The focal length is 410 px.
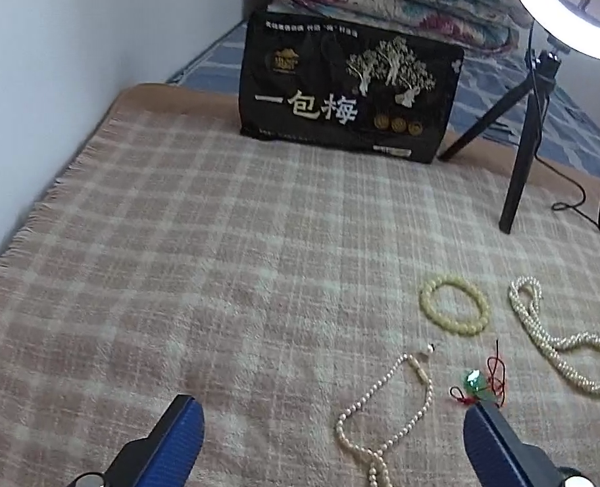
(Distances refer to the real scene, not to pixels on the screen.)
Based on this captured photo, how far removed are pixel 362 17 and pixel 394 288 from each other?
0.92m

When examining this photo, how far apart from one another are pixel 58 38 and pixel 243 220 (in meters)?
0.27

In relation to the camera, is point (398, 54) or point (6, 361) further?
point (398, 54)

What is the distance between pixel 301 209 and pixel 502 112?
26.0 cm

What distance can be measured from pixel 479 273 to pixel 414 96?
0.678ft

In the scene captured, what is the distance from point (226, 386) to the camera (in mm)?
231

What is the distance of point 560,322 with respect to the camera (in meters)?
0.30

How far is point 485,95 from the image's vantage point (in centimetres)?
78.3

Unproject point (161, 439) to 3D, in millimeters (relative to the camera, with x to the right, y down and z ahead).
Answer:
(-33, 43, 81)

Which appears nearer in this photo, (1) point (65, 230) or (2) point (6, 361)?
(2) point (6, 361)

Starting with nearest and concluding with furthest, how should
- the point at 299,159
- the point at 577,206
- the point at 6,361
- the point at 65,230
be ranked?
the point at 6,361
the point at 65,230
the point at 299,159
the point at 577,206

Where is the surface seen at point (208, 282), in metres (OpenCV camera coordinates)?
(-0.066, 0.027, 0.287)

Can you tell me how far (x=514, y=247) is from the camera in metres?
0.37

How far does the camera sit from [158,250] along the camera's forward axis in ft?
1.00

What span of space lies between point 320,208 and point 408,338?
0.15 meters

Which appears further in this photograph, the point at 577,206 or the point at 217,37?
the point at 217,37

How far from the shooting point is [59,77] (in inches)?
13.34

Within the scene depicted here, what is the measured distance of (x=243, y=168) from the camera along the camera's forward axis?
15.74 inches

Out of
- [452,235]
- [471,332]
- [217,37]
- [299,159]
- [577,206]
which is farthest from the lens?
[217,37]

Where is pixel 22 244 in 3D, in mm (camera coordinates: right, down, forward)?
(-236, -7, 287)

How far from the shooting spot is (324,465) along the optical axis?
0.20 meters

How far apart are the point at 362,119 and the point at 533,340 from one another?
28.5cm

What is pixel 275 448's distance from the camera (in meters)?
0.21
